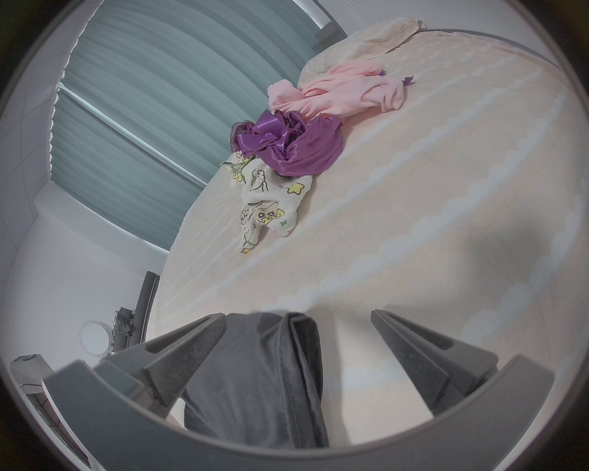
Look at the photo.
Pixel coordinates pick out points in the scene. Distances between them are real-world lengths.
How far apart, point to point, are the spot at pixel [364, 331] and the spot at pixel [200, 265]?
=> 42.8 cm
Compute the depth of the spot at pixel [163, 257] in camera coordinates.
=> 209.1 cm
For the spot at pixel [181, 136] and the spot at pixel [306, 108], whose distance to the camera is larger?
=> the spot at pixel [181, 136]
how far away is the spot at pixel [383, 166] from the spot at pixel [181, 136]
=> 170.1 cm
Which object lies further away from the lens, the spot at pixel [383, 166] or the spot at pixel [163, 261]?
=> the spot at pixel [163, 261]
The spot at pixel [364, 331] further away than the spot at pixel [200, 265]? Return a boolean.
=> false
